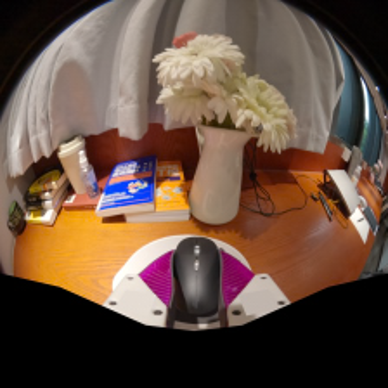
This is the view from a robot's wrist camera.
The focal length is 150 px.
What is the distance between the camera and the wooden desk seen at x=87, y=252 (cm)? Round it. ~26 centimeters
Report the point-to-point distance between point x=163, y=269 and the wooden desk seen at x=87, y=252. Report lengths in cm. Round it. ~27 centimeters
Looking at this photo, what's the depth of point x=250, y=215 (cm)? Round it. ~37 centimeters
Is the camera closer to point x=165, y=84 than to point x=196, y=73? no
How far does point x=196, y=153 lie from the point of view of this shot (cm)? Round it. ~49 centimeters
